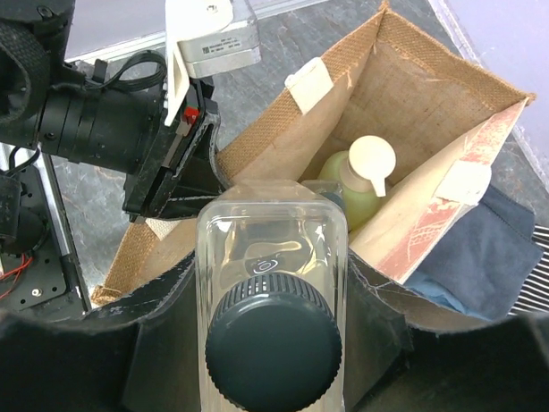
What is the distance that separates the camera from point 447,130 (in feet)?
1.181

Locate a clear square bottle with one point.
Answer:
(272, 263)

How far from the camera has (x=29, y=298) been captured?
0.449 metres

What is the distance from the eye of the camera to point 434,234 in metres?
0.264

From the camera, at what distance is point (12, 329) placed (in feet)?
0.128

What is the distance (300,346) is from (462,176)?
0.250 meters

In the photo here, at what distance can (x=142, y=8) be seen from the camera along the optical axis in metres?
0.593

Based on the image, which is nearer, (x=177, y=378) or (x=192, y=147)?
(x=177, y=378)

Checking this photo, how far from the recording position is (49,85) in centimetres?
18.0

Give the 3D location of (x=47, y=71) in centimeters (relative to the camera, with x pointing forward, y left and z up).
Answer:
(15.6, 10.2, 6.0)

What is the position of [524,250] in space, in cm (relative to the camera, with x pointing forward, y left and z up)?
(46.5, -33.9, -6.1)

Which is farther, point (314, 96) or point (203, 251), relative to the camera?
point (314, 96)

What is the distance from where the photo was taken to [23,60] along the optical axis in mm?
142

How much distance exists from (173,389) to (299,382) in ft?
0.104

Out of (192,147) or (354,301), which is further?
(192,147)

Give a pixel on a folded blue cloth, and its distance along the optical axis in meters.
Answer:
[475,263], 0.458 meters

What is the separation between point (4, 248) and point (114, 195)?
144mm

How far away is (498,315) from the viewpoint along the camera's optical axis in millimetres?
437

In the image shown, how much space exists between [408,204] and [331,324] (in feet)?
0.831
